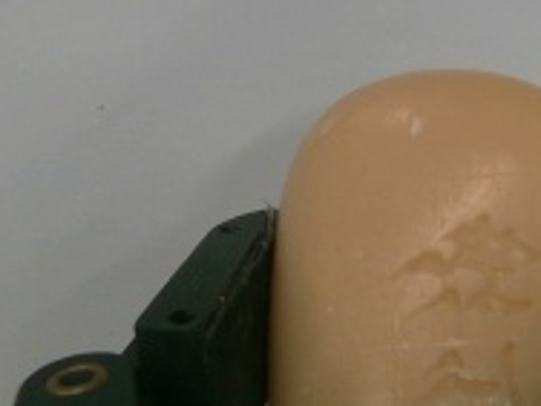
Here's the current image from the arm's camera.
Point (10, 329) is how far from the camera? 5.2 inches, roughly.
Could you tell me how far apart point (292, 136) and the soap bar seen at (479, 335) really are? Around 3.1 inches.
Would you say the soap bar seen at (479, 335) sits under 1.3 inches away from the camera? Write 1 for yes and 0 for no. 0
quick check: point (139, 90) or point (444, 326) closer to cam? Point (444, 326) is nearer the lens.
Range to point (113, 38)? That's 6.3 inches.
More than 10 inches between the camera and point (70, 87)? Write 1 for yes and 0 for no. 0
